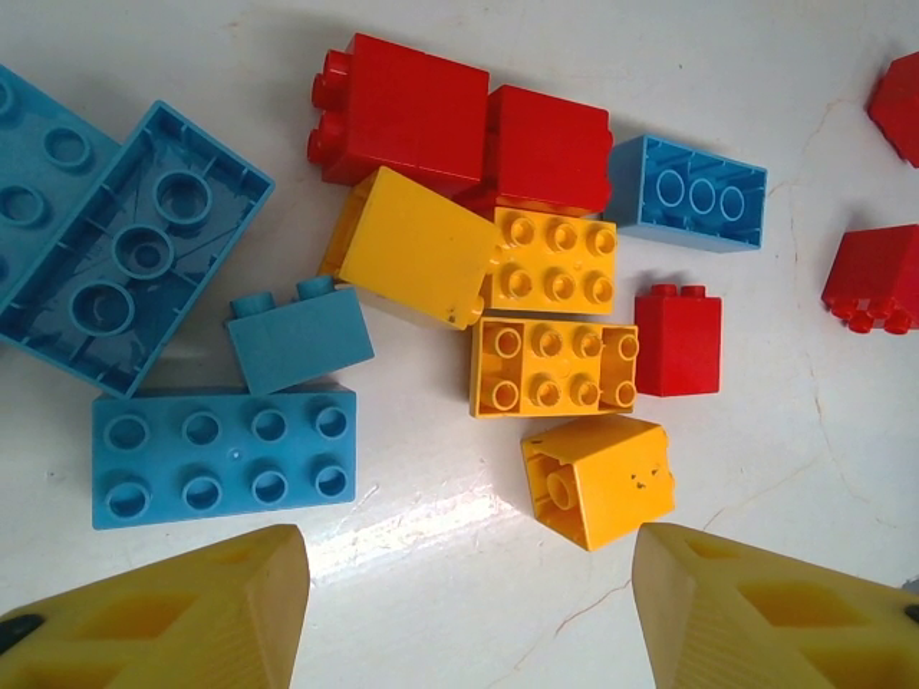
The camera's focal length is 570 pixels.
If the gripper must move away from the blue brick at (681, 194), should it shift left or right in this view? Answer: left
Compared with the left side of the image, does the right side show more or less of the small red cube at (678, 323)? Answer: more
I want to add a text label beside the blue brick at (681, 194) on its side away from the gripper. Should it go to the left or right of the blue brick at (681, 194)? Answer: right
